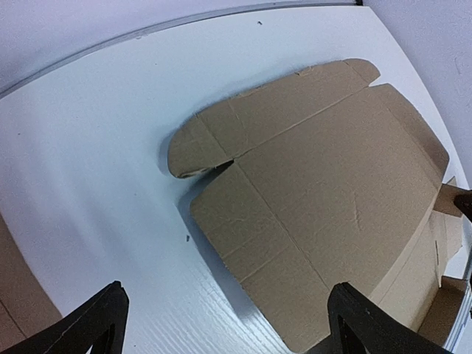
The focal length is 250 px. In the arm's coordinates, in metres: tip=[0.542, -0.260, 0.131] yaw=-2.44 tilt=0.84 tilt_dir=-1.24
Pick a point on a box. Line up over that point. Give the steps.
Box: pixel (321, 202)
Where the gripper would land: (176, 276)
Offset right in the picture ≈ 0.137 m
Offset up in the picture ≈ 0.069 m
Picture right, in the arm's axes = (cos(yaw), sin(yaw)) = (cos(-2.44), sin(-2.44)) = (-0.764, -0.645)
Picture up, in the arm's axes = (-sin(yaw), cos(yaw)) = (0.645, -0.764)
Move = offset right × picture right + offset up × picture up = 0.137 × (-0.764, -0.645) + 0.069 × (0.645, -0.764) = (-0.060, -0.141) m
Target = tip + move = (0.542, -0.260) + (-0.060, -0.141) = (0.482, -0.401) m
Length of the move = √((-0.060)² + (-0.141)²) = 0.153 m
Lined up to begin with (within 0.02 m)? 0.153 ≥ 0.02, so no
